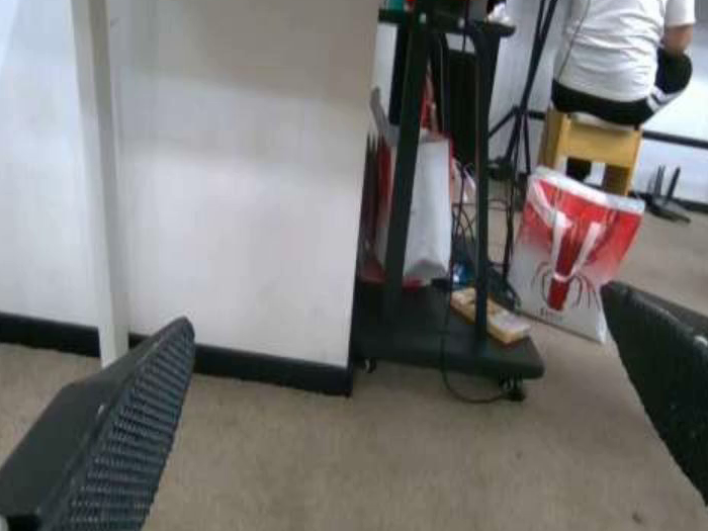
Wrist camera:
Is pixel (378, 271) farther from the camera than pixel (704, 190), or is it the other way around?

pixel (704, 190)

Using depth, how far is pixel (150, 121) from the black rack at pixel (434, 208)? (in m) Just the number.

0.612

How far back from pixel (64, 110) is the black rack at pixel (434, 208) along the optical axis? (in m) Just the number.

0.264

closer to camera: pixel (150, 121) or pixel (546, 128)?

pixel (150, 121)

